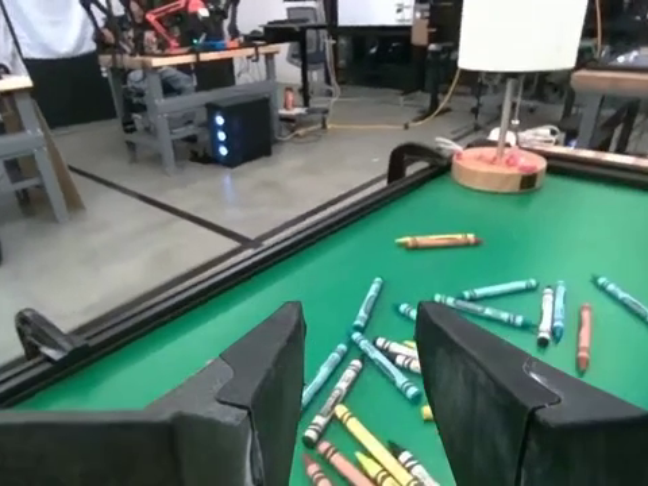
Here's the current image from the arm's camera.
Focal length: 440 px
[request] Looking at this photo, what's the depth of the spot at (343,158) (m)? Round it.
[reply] 2.9
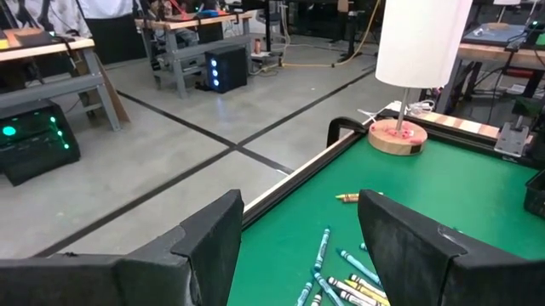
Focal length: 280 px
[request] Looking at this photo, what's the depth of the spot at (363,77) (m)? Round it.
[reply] 3.1
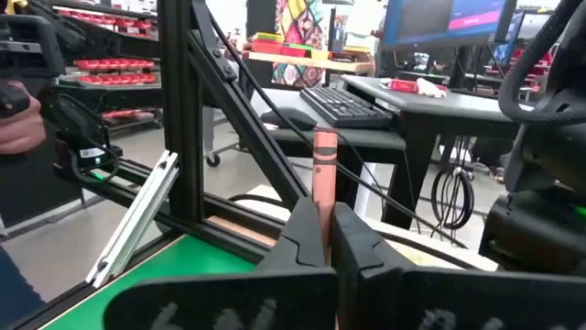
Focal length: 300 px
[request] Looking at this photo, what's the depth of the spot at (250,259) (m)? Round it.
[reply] 0.3
